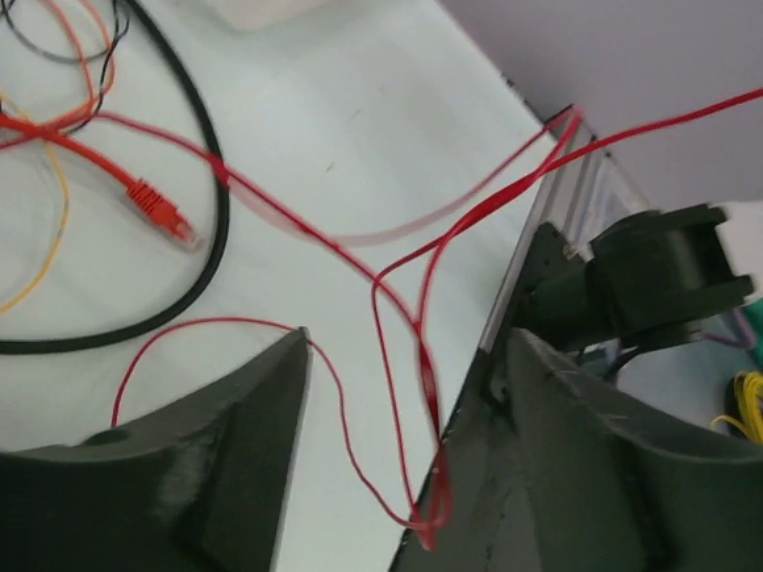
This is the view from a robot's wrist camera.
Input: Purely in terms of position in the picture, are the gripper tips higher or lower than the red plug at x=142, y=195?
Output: lower
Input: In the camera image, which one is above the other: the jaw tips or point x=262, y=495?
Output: the jaw tips
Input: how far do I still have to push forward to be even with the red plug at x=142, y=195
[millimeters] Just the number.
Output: 111
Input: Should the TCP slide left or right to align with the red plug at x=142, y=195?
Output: left
